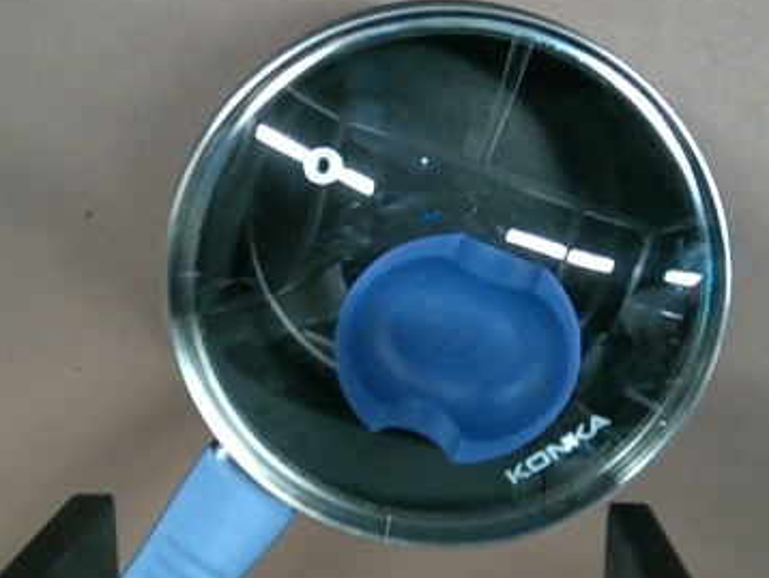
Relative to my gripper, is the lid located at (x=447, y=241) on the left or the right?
For the lid located at (x=447, y=241), it's right.

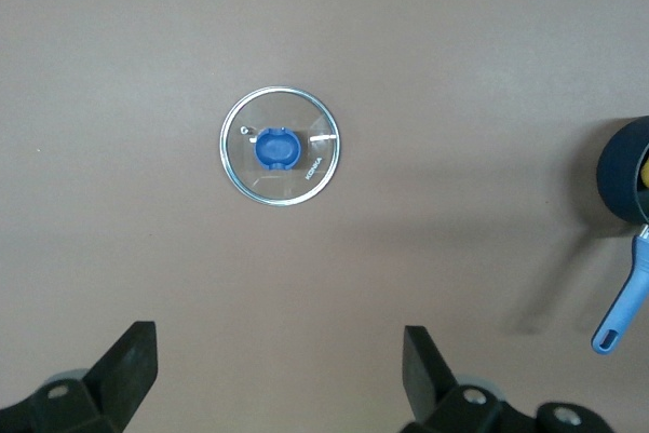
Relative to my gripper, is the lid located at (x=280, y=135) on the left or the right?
For the lid located at (x=280, y=135), it's left.

